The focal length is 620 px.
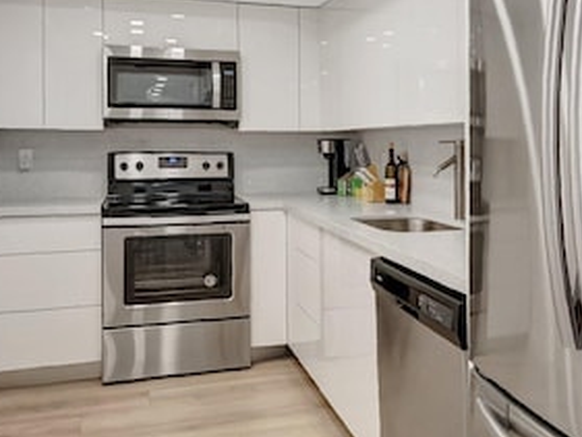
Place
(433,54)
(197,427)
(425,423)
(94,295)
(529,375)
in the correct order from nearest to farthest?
(529,375) → (425,423) → (433,54) → (197,427) → (94,295)

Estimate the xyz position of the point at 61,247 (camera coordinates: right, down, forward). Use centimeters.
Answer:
(-120, 14, 342)

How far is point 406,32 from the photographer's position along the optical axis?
2624mm

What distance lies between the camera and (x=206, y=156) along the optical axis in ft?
13.4

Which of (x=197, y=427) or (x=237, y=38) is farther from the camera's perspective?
(x=237, y=38)

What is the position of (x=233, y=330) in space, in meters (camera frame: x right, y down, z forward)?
(-0.32, 0.62, 3.65)

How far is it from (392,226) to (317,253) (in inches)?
15.0

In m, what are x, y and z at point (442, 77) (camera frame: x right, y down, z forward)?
(0.59, -0.55, 2.32)

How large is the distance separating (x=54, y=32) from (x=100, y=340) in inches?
68.8

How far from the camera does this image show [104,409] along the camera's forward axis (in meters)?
3.21

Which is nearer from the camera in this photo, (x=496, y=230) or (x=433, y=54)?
(x=496, y=230)

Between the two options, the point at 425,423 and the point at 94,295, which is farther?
the point at 94,295

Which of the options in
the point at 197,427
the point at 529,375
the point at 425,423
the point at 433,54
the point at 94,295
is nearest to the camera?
the point at 529,375

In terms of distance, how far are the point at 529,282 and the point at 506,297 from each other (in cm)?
10

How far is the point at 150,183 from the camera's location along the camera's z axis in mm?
4008

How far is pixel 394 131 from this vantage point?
3625mm

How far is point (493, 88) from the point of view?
1303 mm

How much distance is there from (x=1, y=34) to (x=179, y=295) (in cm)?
177

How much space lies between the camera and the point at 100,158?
4.02m

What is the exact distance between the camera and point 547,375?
118 centimetres

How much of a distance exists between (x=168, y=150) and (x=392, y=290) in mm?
2460

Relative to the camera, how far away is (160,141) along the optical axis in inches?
160

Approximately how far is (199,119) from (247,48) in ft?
1.80
